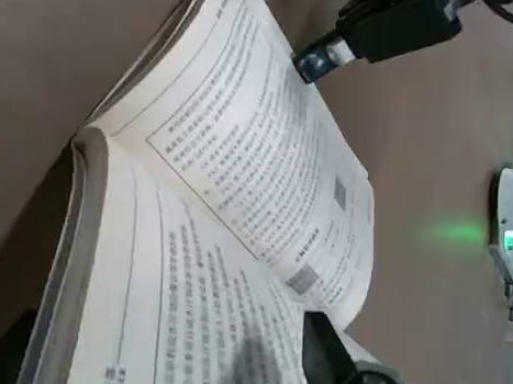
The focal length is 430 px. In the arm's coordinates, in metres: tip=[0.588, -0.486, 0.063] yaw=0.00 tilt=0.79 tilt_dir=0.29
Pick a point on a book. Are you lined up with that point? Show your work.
Book: pixel (219, 222)
Where the gripper would land if lowered straight down: (180, 317)
Error right in the picture ≈ 0.059 m
Error up in the picture ≈ 0.033 m
Picture right, in the arm's axes = (cos(yaw), sin(yaw)) = (cos(0.00), sin(0.00)) = (1.000, 0.000)
Picture up, in the arm's axes = (-sin(yaw), cos(yaw)) = (0.000, 1.000)
Move = error right × picture right + error up × picture up = 0.059 × (1.000, 0.000) + 0.033 × (0.000, 1.000) = (0.059, 0.033) m
Target = tip + move = (0.588, -0.486) + (0.059, 0.033) = (0.647, -0.453) m
Distance to move = √(0.059² + 0.033²) = 0.068 m
Lined up (within 0.02 m)? 0.068 ≥ 0.02, so no
